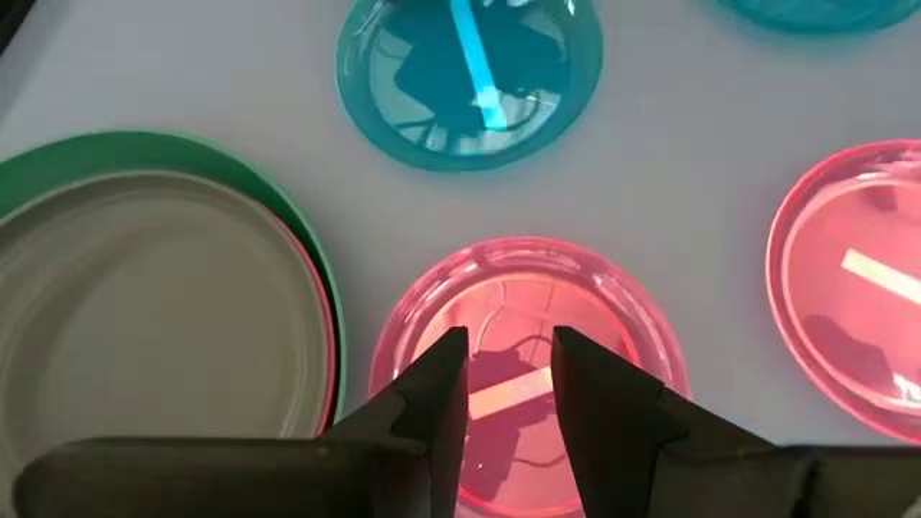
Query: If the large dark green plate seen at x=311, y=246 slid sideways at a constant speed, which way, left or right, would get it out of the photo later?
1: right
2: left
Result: 1: right
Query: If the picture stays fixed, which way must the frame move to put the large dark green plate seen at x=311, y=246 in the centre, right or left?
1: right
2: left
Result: 2: left
